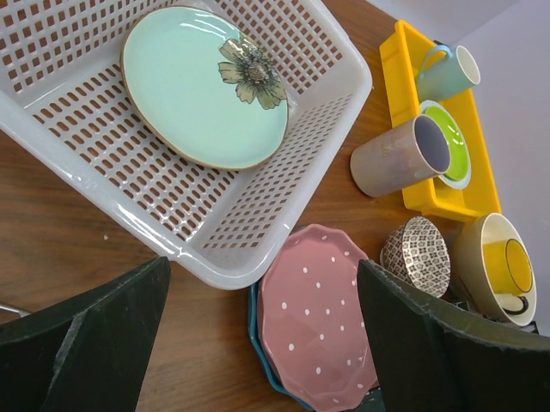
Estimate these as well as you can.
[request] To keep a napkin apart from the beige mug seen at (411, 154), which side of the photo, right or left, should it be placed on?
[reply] left
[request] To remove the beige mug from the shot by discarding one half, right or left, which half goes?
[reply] right
